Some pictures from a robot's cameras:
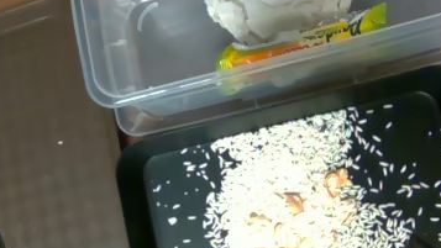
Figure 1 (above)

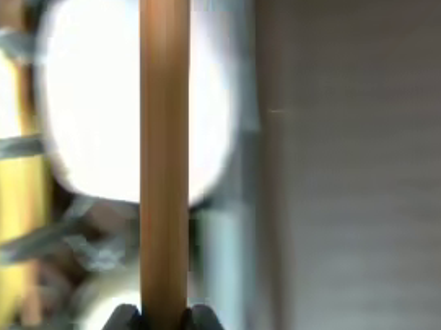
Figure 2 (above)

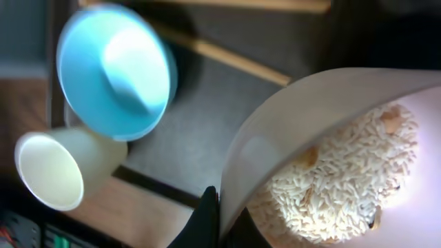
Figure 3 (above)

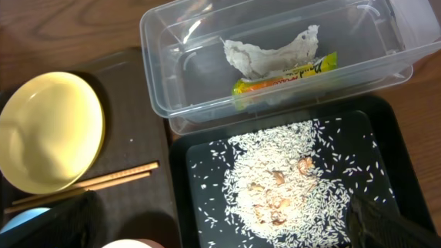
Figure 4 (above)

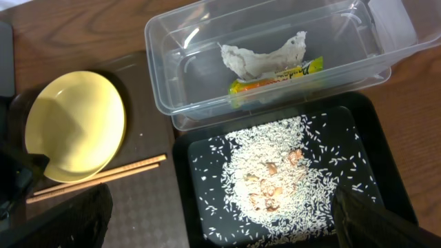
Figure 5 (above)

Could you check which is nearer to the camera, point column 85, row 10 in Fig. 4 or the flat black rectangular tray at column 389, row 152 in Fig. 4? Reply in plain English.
The flat black rectangular tray at column 389, row 152 in Fig. 4 sits closer.
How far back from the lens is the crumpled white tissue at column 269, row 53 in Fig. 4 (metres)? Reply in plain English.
Maybe 0.335 metres.
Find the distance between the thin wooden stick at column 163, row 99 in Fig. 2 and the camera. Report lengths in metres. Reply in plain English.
The thin wooden stick at column 163, row 99 in Fig. 2 sits about 0.077 metres away.
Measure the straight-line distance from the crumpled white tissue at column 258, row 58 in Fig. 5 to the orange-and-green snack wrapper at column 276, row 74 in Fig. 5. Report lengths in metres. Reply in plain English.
My estimate is 0.041 metres.
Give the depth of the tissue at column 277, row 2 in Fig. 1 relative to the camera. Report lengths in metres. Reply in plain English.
0.335 metres or so.
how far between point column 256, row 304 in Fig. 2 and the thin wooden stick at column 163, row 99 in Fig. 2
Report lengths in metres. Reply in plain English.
About 0.268 metres apart.
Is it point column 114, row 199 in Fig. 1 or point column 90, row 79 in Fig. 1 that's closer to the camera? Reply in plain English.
Point column 90, row 79 in Fig. 1 sits closer.
